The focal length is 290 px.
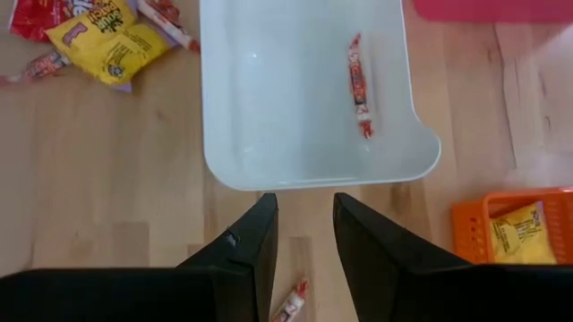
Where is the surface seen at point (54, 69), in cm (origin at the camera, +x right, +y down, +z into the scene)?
(-18.6, -7.3, 23.2)

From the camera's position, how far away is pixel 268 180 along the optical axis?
23.7 cm

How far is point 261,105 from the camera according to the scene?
0.802 ft

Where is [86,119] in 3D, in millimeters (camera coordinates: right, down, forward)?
(-163, -34, 237)

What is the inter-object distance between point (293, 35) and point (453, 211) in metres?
0.204

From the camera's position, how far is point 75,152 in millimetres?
234

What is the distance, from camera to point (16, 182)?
0.228 metres

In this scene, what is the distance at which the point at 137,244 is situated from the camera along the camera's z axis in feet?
0.756

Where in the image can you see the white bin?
[224,106]

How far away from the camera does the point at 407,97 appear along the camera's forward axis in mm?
199

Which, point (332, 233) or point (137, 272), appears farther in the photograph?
point (332, 233)

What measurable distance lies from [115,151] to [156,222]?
0.220 ft

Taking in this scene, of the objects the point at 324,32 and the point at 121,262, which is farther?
the point at 324,32

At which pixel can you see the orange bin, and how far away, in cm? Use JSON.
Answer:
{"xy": [466, 223], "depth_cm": 22.4}

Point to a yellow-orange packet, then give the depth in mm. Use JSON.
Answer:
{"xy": [517, 230], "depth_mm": 233}

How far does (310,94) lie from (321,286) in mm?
160

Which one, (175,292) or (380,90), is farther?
(380,90)

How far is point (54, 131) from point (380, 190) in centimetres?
27.4

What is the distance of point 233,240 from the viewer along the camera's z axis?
0.069 m

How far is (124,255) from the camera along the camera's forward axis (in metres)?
0.229
